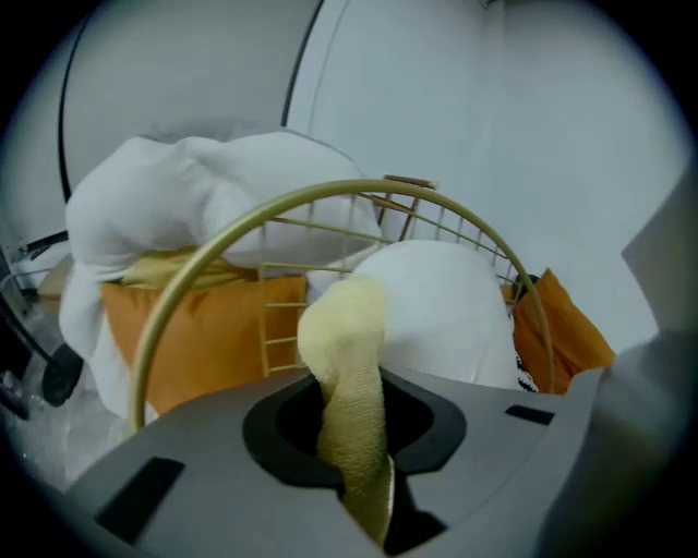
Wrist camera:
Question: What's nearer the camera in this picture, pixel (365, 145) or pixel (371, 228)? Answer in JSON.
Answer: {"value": "pixel (371, 228)"}

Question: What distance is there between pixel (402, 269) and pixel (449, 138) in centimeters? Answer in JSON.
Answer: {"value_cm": 116.8}

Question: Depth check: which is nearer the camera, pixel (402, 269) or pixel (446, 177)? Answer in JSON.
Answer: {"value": "pixel (402, 269)"}

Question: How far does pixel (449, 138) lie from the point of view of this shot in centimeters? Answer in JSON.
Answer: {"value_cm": 73.7}

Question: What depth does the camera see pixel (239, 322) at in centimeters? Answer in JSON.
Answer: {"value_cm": 23.0}

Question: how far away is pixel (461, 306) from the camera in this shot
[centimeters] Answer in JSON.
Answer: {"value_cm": 16.9}

